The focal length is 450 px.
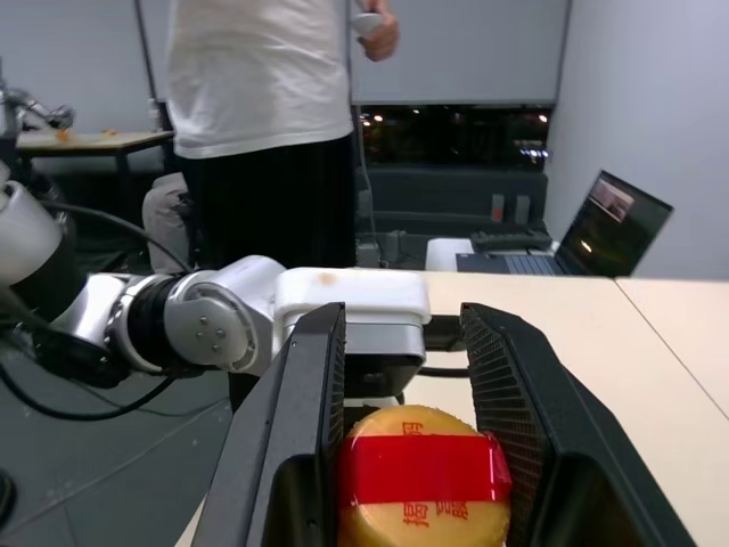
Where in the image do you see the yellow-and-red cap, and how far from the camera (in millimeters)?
[423, 484], 72 millimeters

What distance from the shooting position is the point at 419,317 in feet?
0.483

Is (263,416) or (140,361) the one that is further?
(140,361)

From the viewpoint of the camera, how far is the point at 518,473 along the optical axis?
6.6cm

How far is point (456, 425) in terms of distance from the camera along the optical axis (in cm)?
7.2

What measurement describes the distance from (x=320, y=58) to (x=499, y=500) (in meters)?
1.007

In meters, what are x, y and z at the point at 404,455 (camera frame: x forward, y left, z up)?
(0.075, -0.007, -0.030)

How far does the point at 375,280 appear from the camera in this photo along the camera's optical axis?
0.489ft

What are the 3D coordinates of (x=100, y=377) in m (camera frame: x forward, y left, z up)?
(0.282, 0.163, -0.066)

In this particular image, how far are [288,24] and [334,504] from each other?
100.2cm

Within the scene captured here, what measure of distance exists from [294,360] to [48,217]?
264 mm

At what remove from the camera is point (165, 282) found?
0.288 metres

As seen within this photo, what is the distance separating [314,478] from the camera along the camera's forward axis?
0.200 ft

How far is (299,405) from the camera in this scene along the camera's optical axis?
0.065 meters

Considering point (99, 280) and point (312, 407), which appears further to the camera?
point (99, 280)

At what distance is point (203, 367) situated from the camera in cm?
28.9

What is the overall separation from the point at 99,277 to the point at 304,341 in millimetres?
276

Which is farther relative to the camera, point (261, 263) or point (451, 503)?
point (261, 263)
